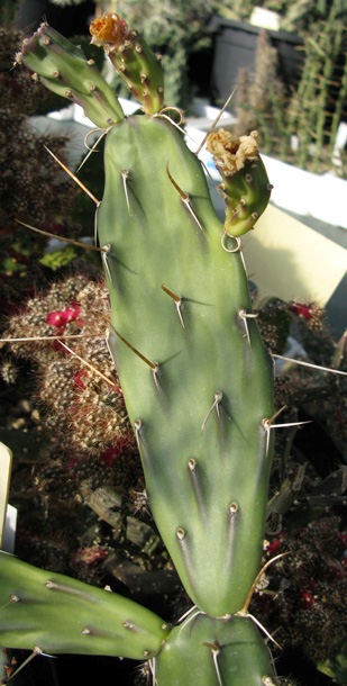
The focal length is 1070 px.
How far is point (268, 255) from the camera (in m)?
0.54
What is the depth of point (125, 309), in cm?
35.8
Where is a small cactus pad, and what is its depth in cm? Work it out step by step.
Pixel: (239, 179)
Edge pixels: (229, 132), (248, 229)
Size in pixels = √((248 - 229)² + (229 - 132)²) = 99 px
Real size ≈ 3.0 cm
Distance from the camera = focal length × real size / size in pixels = 1070 × 3.0 / 99 = 32.4 cm
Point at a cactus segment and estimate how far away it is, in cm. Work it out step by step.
Pixel: (189, 362)
Edge pixels: (142, 116), (233, 612)
Size in pixels = √((233 - 142)² + (612 - 116)²) = 504 px
Real size ≈ 16.4 cm
Distance from the camera = focal length × real size / size in pixels = 1070 × 16.4 / 504 = 34.8 cm
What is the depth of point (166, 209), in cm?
35.9
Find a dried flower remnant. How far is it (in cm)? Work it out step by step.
Pixel: (231, 150)
Edge pixels: (207, 146), (257, 153)
Size in pixels = √((257 - 207)² + (153 - 146)²) = 50 px
Real size ≈ 1.5 cm
Distance from the camera = focal length × real size / size in pixels = 1070 × 1.5 / 50 = 32.1 cm
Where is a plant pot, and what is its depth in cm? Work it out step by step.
Pixel: (245, 54)
Edge pixels: (213, 55), (303, 53)
Size in pixels = √((303 - 213)² + (55 - 53)²) = 90 px
Real size ≈ 11.7 cm
Distance from the camera = focal length × real size / size in pixels = 1070 × 11.7 / 90 = 139.1 cm
